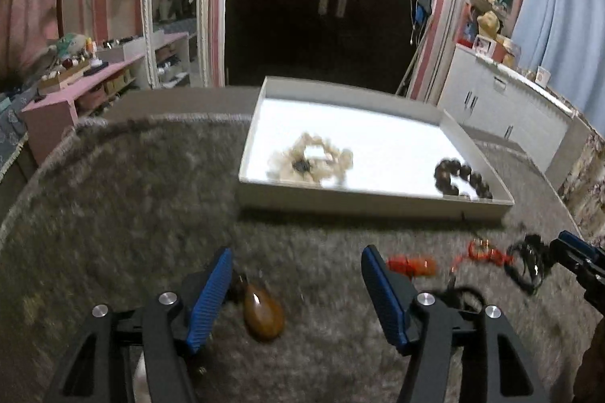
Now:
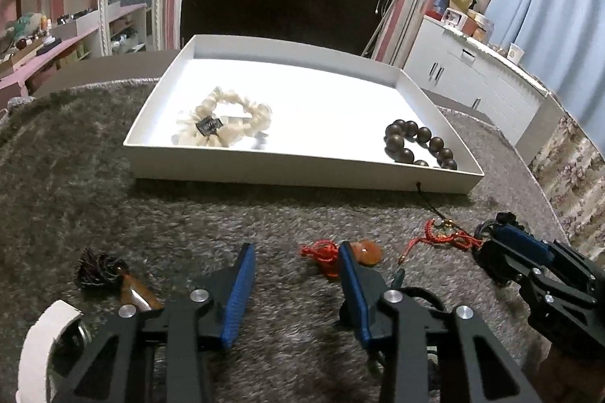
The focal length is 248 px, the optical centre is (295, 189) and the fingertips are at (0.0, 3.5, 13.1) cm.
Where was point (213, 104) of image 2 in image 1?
[303, 148]
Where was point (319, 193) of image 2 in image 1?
[390, 221]
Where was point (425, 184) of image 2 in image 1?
[467, 212]
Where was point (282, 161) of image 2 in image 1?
[364, 197]
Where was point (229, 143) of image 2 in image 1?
[321, 182]
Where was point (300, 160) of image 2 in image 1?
[377, 196]
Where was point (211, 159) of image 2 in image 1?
[310, 194]
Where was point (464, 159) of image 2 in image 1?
[498, 190]
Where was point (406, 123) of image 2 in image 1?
[451, 162]
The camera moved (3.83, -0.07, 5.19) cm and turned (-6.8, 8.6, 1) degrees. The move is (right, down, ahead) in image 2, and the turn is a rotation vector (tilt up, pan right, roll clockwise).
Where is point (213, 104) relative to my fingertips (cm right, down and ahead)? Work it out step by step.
Same point in image 1: (303, 148)
Lens distortion: too large to triangulate
Depth ≈ 18.9 cm
Right of the camera ≈ -6.8 cm
Down from the camera ≈ -7.0 cm
From the fingertips = (right, down, depth) - fingertips = (-6.8, -7.0, 18.9) - (0.0, 3.5, 13.1) = (-6.8, -10.5, 5.8) cm
Would the fingertips close on that exact spot? no
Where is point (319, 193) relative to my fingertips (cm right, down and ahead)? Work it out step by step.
Same point in image 1: (390, 221)
Lens distortion: too large to triangulate
Depth ≈ 18.8 cm
Right of the camera = (x - centre x) × depth / focal length = (319 - 295) × 18.8 / 248 = 1.8 cm
Down from the camera = (y - centre y) × depth / focal length = (193 - 189) × 18.8 / 248 = 0.3 cm
From the fingertips = (right, down, depth) - fingertips = (1.8, 0.3, 18.8) - (0.0, 3.5, 13.1) = (1.8, -3.2, 5.7) cm
Would the fingertips close on that exact spot? no
